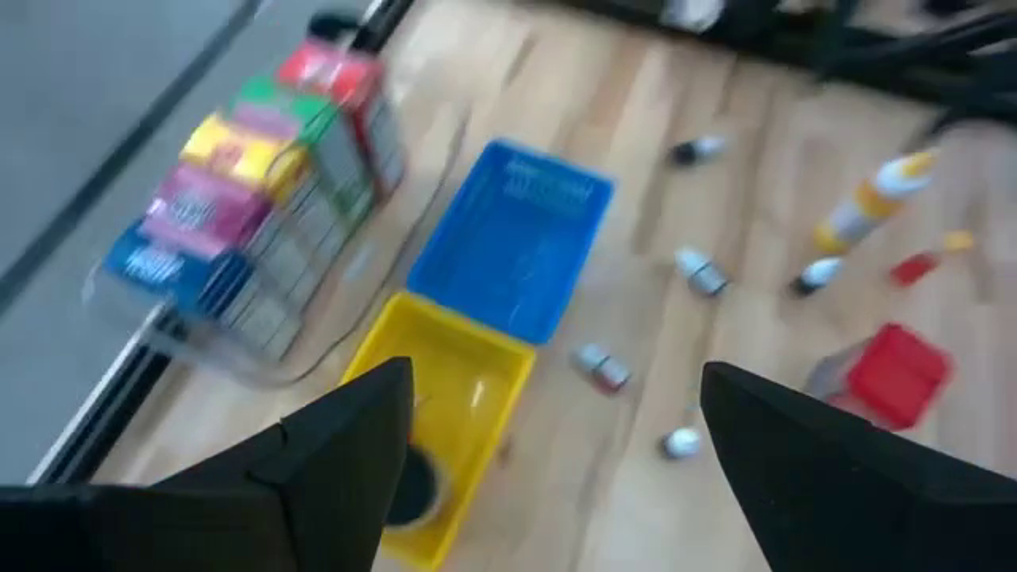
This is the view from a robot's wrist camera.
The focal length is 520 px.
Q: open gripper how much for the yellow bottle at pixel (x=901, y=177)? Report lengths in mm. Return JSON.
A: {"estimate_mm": 32}
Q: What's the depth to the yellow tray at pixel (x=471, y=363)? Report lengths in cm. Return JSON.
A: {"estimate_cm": 40.2}
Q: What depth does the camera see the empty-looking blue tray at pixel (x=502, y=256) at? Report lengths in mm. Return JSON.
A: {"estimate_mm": 448}
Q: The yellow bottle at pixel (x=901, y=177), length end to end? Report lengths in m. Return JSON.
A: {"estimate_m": 0.115}
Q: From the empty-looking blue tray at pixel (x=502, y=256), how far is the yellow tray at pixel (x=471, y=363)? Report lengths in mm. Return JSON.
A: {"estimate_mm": 100}
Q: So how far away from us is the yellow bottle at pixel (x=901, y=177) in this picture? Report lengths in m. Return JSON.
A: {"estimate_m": 0.375}
